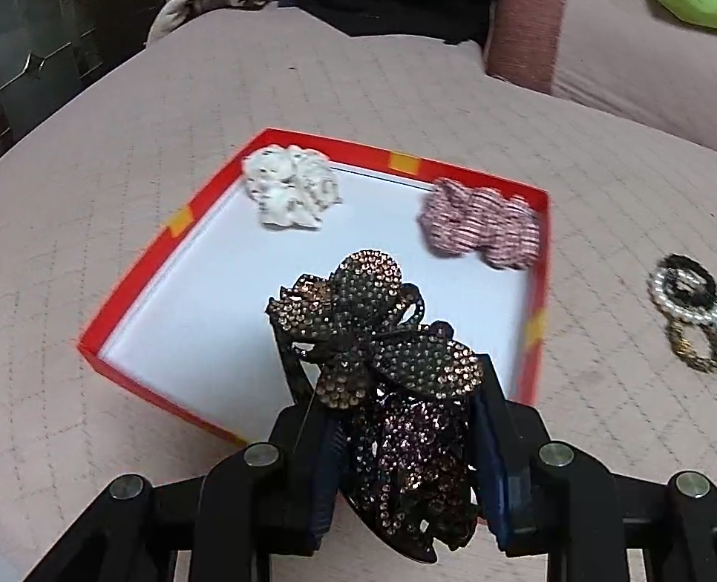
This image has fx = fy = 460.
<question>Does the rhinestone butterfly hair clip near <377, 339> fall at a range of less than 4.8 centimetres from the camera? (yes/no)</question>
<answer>no</answer>
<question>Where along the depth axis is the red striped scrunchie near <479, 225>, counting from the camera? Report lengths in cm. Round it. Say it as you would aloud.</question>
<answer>thirty-two centimetres</answer>
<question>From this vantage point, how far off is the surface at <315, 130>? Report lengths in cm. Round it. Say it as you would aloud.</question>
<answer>forty-six centimetres</answer>
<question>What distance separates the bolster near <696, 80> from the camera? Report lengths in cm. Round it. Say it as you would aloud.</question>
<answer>forty-five centimetres</answer>
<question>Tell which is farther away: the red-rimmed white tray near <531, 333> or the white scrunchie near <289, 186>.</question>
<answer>the white scrunchie</answer>
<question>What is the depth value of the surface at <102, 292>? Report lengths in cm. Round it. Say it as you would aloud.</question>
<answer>thirty-one centimetres</answer>
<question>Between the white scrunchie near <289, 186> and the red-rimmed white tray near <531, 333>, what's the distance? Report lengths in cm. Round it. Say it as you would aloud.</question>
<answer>twenty centimetres</answer>
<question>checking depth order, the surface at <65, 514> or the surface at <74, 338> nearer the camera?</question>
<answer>the surface at <65, 514></answer>
